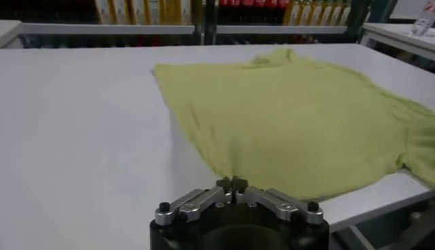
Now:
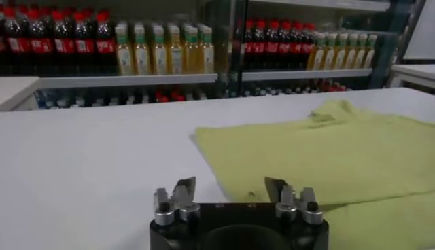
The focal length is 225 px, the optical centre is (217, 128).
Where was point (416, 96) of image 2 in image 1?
[360, 51]
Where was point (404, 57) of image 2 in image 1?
[391, 16]
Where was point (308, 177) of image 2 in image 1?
[228, 101]
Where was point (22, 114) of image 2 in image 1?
[10, 52]
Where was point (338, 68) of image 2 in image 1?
[314, 25]
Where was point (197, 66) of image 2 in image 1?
[175, 18]
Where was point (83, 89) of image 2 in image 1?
[65, 36]
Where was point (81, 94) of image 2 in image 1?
[64, 42]
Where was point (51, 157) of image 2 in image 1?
[39, 83]
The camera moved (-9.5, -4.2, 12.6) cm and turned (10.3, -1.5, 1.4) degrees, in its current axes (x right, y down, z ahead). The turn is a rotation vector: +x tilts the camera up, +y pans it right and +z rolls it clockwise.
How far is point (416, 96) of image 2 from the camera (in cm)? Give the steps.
Same point in image 1: (360, 51)
Lens distortion: small
Without the rotation = (360, 51) rotated by (-10.3, 1.5, -1.4) degrees = (360, 90)
Shift in x = 360 - 416 = -56 px
Pixels from centre = 360 - 217 = 143 px
Depth = (focal length * move right - pixels from centre * move ahead) / shift = (225 * (-9.5) - 143 * 12.6) / (-56) = (-2137.5 - 1801.8) / (-56) = -3939.3 / (-56) = 70.3 cm
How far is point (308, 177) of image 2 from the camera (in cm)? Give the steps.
Same point in image 1: (228, 101)
Lens distortion: small
Without the rotation = (228, 101) rotated by (-10.3, 1.5, -1.4) degrees = (234, 141)
Shift in x = 234 - 308 = -74 px
Pixels from centre = 234 - 217 = 17 px
Depth = (focal length * move right - pixels from centre * move ahead) / shift = (225 * (-9.5) - 17 * 12.6) / (-74) = (-2137.5 - 214.2) / (-74) = -2351.7 / (-74) = 31.8 cm
